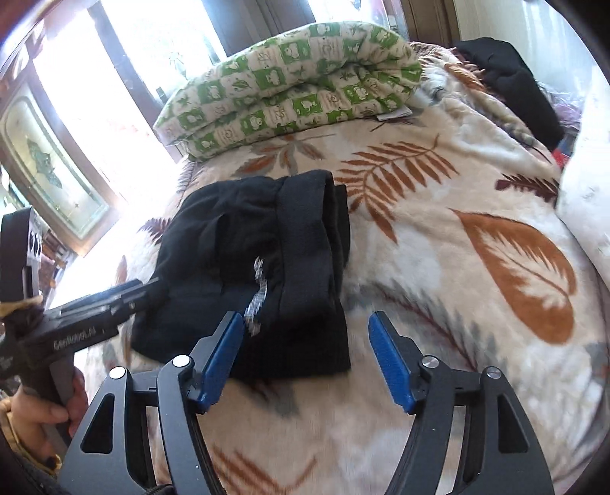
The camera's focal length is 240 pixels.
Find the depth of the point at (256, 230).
Close to 181 mm.
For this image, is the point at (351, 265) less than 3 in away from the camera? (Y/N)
N
